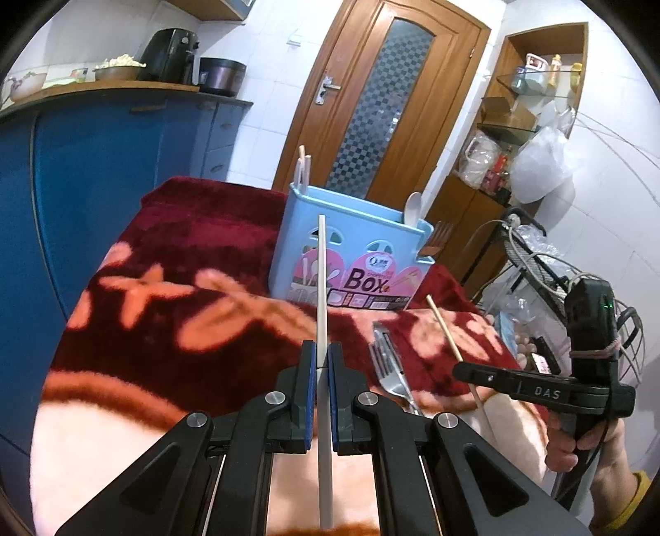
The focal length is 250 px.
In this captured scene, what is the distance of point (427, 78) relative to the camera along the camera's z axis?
100.4 cm

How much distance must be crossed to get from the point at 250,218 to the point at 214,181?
0.576 feet

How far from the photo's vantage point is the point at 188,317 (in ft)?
0.650

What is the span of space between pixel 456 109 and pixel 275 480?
1.697 m

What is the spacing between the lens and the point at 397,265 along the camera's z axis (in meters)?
0.279

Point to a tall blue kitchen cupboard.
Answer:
[91, 173]

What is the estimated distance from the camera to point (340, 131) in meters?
1.244

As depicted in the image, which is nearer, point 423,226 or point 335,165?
point 423,226

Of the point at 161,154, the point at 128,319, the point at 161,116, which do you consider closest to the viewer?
the point at 128,319

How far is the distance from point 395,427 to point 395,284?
244mm

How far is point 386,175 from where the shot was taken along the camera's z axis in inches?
54.32

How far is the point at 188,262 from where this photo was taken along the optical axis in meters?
0.268

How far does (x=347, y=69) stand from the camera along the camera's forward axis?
3.354 ft

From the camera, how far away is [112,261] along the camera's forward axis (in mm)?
211

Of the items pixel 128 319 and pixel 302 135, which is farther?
pixel 302 135

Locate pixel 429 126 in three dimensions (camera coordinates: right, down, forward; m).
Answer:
(0.608, -0.900, 1.180)

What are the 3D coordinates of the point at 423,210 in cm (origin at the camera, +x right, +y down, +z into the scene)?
(62.0, -44.9, 146.0)

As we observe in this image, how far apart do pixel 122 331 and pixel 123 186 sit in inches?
23.35

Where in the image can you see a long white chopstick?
(322,280)
